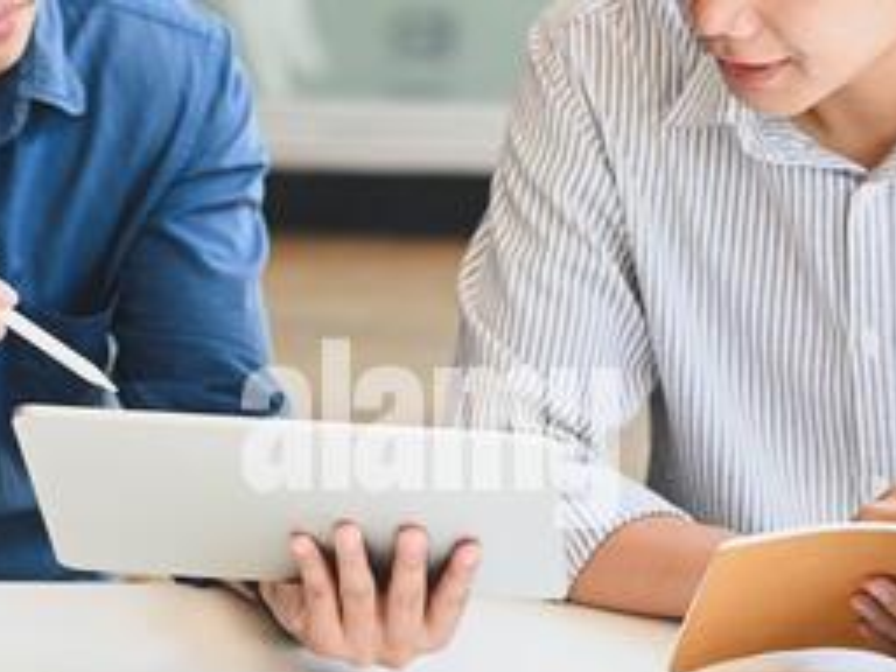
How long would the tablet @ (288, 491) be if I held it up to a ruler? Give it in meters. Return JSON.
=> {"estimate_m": 0.24}
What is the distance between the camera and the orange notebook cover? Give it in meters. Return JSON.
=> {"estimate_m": 1.77}
